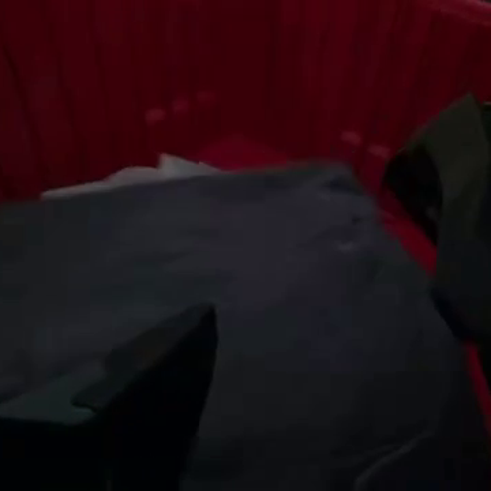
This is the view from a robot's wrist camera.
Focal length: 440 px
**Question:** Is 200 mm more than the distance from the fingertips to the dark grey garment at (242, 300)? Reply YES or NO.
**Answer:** YES.

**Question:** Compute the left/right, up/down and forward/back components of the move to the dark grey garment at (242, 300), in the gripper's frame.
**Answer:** 47 mm to the left, 49 mm down, 113 mm forward.

